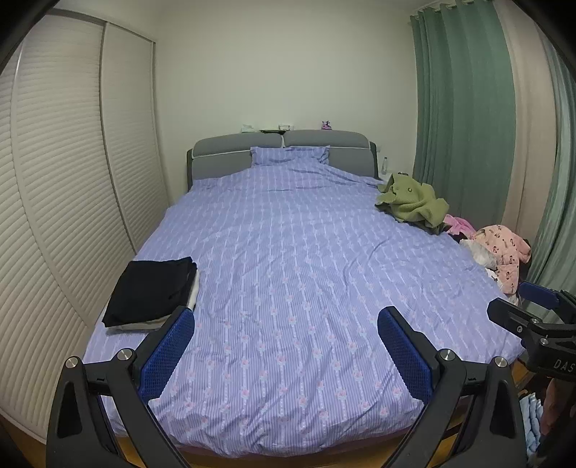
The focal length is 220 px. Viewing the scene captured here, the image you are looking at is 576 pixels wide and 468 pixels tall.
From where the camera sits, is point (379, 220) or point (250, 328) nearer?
point (250, 328)

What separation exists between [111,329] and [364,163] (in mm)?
2239

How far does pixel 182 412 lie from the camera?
14.19 inches

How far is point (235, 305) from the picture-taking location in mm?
672

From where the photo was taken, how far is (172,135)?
6.656ft

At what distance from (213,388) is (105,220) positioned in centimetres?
149.5

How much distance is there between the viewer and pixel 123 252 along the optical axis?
1433 mm

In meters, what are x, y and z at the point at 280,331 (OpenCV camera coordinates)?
(-0.020, 0.277, 0.594)

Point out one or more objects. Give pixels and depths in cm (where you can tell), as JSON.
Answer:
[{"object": "green curtain", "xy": [465, 114]}, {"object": "white louvred wardrobe doors", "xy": [71, 187]}, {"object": "wide bed", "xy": [288, 273], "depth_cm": 79.7}]

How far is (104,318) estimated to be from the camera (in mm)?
497

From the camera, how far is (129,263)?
2.325 feet

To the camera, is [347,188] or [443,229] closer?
[443,229]

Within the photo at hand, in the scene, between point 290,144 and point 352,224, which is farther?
point 290,144

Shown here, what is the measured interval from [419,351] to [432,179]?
242.1cm

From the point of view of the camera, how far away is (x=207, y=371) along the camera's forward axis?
0.471 m

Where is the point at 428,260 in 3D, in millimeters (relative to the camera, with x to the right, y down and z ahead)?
(626, 110, 845)

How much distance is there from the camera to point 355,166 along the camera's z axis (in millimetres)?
1979

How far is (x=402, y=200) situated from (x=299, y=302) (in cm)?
88.8
